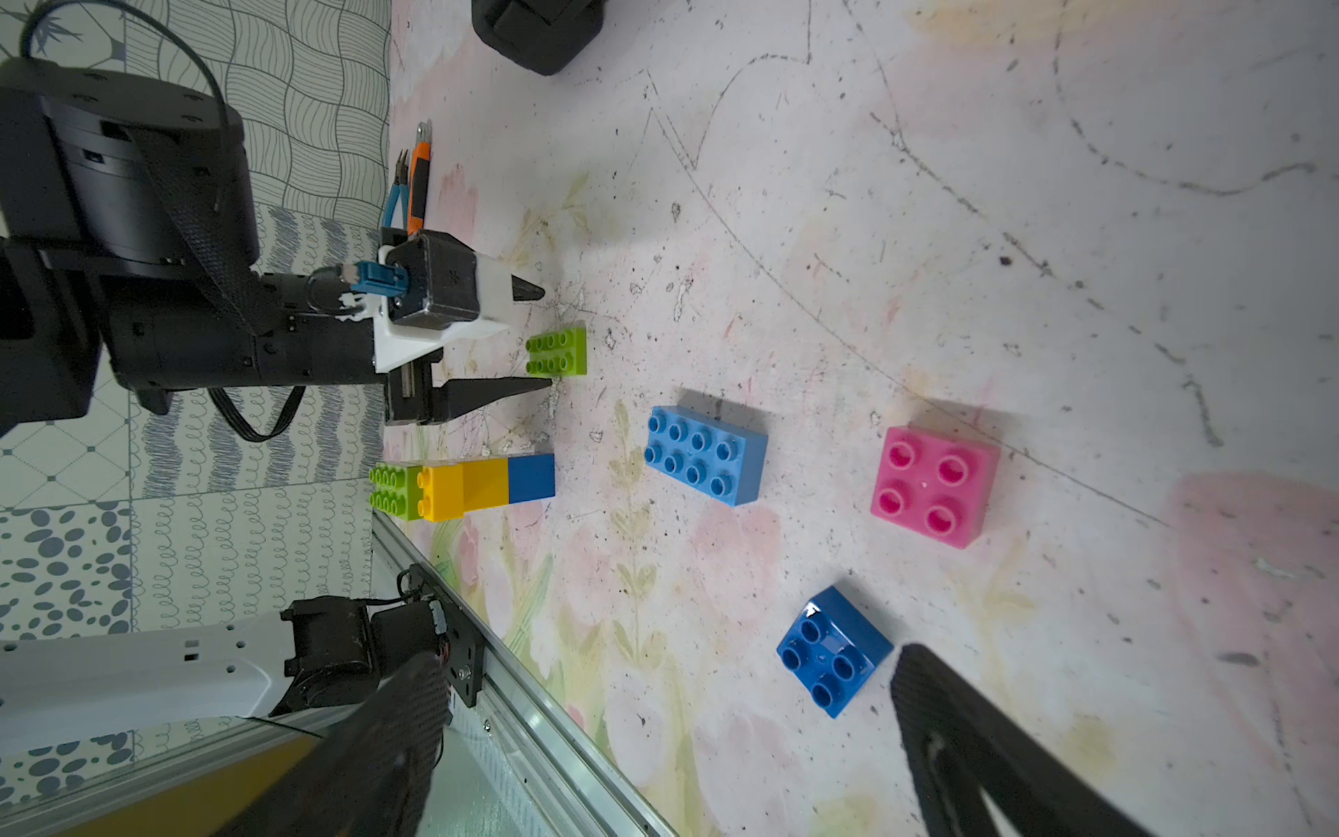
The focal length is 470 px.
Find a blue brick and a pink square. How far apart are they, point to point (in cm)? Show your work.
Blue brick: pixel (834, 649), depth ≈ 18.7 cm
Pink square: pixel (936, 475), depth ≈ 15.6 cm
Offset across the image ≈ 7.3 cm
Depth offset = 18.7 - 15.6 = 3.1 cm
Straight-line distance = √(offset across the image² + depth offset²) = √(7.3² + 3.1²) = 7.9 cm
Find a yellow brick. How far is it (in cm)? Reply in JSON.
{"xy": [439, 478], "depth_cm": 29.2}
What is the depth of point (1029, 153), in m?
0.155
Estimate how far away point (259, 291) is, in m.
0.227
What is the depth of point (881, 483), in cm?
17.2
